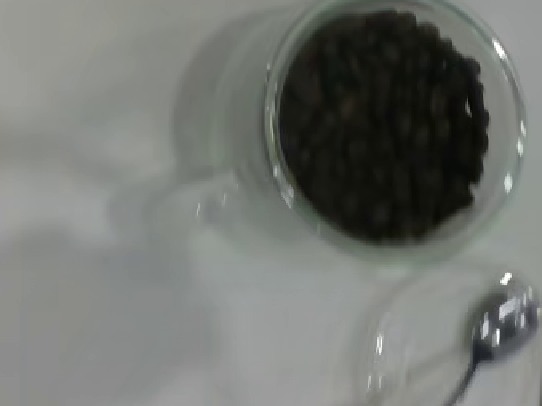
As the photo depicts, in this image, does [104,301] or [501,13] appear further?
[501,13]

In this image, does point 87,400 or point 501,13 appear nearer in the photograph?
point 87,400

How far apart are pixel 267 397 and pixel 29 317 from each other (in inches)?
3.57

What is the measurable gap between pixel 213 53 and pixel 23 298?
0.110 meters

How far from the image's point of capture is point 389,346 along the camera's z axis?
38.4 centimetres

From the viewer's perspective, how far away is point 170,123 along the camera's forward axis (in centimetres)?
36.2

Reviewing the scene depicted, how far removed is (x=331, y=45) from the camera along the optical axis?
30.4cm

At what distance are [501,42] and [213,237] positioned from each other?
0.481 feet

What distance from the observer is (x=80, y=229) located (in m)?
0.353

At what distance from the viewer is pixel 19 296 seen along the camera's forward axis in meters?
0.348

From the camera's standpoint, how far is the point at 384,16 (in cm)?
31.1

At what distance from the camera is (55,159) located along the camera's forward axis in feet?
1.151

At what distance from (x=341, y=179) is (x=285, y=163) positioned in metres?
0.021

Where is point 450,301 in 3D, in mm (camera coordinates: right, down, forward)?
(72, 40, 391)

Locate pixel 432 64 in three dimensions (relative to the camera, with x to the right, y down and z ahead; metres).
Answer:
(0.052, -0.045, 0.315)

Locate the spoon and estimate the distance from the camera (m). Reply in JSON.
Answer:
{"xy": [504, 325], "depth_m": 0.397}

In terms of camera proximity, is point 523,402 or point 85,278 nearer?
point 85,278

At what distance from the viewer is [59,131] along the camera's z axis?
351mm
